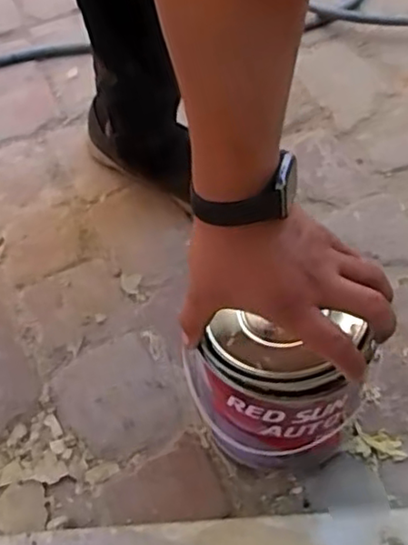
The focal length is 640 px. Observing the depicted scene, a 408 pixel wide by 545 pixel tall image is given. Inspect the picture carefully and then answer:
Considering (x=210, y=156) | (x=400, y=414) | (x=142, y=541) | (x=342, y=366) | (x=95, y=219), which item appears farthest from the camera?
(x=95, y=219)

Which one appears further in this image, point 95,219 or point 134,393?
point 95,219

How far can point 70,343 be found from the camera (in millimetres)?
712

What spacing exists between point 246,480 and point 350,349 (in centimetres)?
23.2

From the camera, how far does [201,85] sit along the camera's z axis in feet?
1.20

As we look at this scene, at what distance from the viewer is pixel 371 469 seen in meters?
0.64

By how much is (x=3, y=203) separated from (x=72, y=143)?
13.0 centimetres

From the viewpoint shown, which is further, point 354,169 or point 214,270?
point 354,169

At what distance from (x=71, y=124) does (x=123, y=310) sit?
1.028 ft

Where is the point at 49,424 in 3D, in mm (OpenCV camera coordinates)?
(-164, 161, 670)

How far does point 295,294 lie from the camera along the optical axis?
46.1cm

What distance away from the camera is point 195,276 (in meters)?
0.48

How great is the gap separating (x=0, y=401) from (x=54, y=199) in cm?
27.6

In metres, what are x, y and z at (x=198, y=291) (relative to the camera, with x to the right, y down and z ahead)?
(-0.005, 0.014, 0.477)

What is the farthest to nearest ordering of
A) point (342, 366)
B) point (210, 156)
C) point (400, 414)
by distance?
point (400, 414)
point (342, 366)
point (210, 156)

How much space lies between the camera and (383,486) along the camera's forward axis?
0.63 meters

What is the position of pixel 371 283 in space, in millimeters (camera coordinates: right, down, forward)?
(123, 8, 476)

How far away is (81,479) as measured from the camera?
63.9cm

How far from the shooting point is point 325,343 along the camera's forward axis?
462 mm

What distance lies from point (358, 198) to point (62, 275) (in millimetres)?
381

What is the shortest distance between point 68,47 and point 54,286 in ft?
1.48

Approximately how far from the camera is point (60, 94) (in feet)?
3.08

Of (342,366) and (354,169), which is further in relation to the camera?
(354,169)
